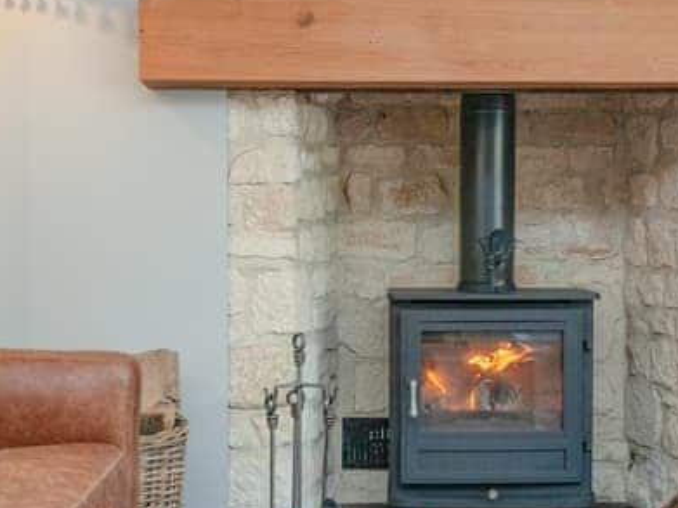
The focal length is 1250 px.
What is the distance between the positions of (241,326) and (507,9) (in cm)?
98

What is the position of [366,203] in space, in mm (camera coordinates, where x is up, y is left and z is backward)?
(145, -80, -3602)

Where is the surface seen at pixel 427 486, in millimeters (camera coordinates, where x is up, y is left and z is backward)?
(-581, -221, -3113)

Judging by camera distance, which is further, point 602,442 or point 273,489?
point 602,442

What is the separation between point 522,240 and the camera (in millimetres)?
3610

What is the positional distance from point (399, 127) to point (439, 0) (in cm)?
74

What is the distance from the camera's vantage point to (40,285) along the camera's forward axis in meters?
3.03

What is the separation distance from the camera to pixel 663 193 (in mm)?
3408

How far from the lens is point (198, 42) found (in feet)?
9.44

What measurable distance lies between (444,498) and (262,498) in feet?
1.50

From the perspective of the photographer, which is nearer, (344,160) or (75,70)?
(75,70)

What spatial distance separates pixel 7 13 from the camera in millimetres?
3016

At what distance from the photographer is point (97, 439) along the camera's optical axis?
2330 millimetres

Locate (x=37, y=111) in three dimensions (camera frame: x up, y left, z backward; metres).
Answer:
(0.35, 0.74, -3.02)

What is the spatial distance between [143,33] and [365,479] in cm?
146

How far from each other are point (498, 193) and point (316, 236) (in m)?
0.49

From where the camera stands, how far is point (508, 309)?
308 centimetres

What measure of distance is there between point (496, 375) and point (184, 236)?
86 centimetres

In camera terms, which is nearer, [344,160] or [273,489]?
[273,489]

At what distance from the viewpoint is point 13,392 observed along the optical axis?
2.34m

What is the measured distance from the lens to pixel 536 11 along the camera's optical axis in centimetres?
290
